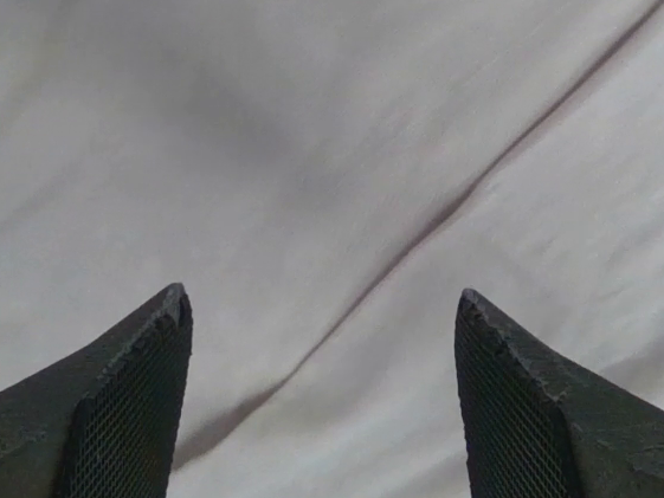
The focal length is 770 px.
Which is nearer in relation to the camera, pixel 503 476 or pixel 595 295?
pixel 503 476

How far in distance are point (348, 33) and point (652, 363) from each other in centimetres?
14.8

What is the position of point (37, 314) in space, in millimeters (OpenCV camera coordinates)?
(-94, 20, 243)

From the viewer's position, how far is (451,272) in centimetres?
23.6

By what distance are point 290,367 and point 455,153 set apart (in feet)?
0.294

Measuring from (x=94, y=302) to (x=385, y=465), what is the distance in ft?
0.381

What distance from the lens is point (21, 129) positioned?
8.36 inches

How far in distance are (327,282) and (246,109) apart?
0.060 meters

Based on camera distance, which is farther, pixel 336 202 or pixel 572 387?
pixel 336 202

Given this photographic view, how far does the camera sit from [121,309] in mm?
243

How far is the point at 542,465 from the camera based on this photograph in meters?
0.089

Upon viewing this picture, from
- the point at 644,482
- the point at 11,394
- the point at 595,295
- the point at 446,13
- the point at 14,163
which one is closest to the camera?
the point at 644,482

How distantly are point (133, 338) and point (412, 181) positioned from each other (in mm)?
124

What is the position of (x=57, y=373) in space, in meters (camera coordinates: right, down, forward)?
(-0.035, 0.016, 0.099)

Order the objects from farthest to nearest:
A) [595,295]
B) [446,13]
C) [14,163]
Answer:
[595,295] > [14,163] > [446,13]

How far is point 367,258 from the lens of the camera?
0.766ft

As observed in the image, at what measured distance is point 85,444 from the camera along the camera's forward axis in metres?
0.084

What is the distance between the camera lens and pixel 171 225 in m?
0.228

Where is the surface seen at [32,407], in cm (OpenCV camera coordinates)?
(-3.4, 1.8, 8.8)

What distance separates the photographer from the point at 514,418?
0.335ft

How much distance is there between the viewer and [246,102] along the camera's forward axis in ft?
0.686

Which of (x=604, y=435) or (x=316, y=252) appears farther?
(x=316, y=252)

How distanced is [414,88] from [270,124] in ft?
0.134
